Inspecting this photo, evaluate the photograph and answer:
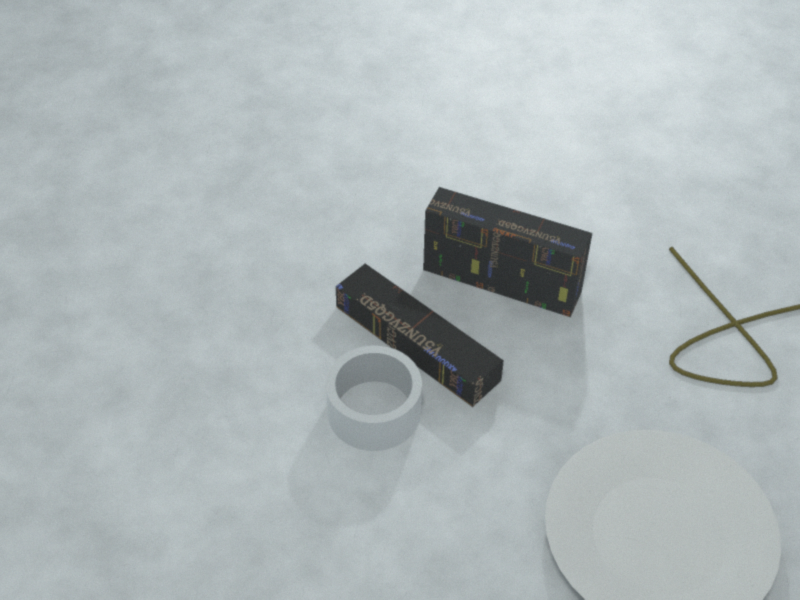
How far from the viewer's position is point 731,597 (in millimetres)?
1094

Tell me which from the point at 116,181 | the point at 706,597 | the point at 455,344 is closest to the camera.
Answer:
the point at 706,597

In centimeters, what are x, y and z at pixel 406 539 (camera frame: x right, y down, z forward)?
(0.6, 22.3, 114.4)

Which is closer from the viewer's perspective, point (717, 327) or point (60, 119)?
point (717, 327)

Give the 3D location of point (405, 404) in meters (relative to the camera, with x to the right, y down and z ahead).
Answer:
(0.005, 0.101, 1.185)

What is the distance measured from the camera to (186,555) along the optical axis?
113.1 cm

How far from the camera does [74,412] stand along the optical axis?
4.050 feet

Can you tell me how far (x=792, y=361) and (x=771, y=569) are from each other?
263 millimetres

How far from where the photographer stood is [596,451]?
3.902 feet

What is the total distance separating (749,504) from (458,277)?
39.3 cm

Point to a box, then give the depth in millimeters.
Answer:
(505, 251), 1287 millimeters

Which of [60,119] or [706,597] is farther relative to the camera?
[60,119]

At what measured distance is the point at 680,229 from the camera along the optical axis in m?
1.408

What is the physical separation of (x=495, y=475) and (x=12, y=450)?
474 mm

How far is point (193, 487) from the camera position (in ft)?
3.866

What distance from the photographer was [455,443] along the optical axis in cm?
121.4

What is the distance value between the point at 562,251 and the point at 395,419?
9.82 inches

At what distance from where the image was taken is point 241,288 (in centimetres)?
134.4
